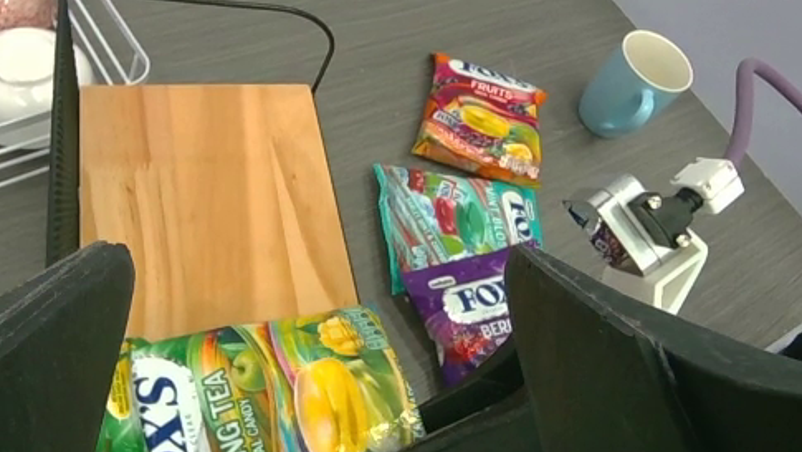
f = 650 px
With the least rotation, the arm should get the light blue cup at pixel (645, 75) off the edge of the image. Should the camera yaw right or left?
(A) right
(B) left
B
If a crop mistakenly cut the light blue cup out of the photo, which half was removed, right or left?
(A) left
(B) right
B
